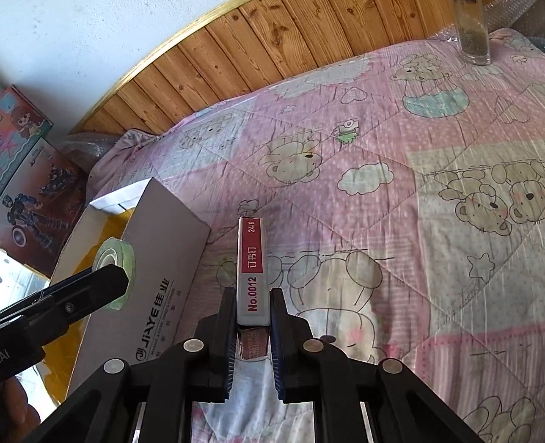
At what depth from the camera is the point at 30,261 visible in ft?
1.913

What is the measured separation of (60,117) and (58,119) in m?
0.022

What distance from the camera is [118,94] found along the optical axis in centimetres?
61.9

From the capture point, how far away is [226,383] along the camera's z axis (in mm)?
66

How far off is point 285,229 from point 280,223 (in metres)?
0.014

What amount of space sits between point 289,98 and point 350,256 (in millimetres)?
371

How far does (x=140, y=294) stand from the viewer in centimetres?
25.3

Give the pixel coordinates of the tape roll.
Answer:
[115, 259]

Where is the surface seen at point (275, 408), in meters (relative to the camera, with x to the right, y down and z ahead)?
(0.006, 0.168, 0.191)

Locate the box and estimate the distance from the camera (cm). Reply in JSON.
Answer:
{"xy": [163, 279], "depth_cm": 28.5}

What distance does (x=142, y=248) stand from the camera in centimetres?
26.5

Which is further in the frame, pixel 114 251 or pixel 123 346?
pixel 123 346

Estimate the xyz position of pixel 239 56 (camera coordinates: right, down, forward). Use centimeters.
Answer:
(-6.9, -39.1, 52.2)

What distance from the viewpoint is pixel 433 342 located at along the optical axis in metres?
0.165

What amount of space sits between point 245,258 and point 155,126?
2.522ft

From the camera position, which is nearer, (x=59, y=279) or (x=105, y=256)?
(x=105, y=256)

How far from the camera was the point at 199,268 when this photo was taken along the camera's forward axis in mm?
339

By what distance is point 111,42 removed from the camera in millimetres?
474

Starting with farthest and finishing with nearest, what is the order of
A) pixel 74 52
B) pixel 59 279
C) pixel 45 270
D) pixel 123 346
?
1. pixel 45 270
2. pixel 74 52
3. pixel 59 279
4. pixel 123 346
